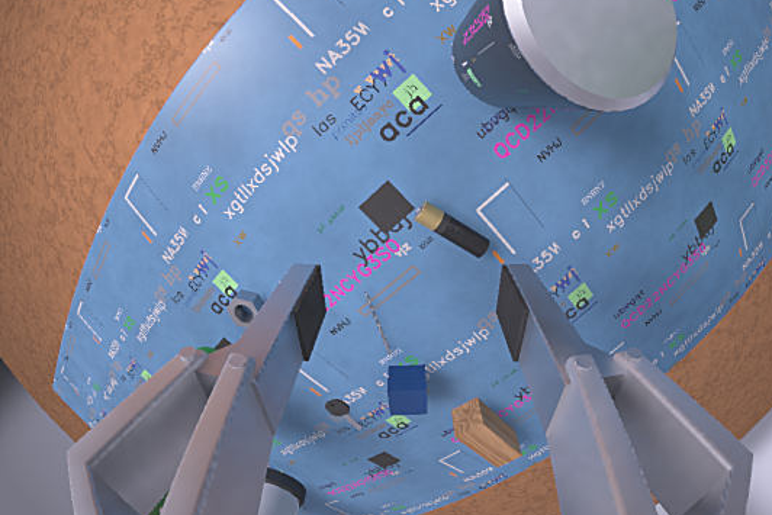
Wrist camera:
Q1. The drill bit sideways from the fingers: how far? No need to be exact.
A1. That's 1 in left.

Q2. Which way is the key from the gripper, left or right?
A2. For the key, it's left.

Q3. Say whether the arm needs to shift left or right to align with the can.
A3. It's right for the can.

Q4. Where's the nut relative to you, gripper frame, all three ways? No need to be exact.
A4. Head 5 in left, 3 in down and 4 in forward.

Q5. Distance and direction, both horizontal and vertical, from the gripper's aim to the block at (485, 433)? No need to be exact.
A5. 2 in right and 7 in down should do it.

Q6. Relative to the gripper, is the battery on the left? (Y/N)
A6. N

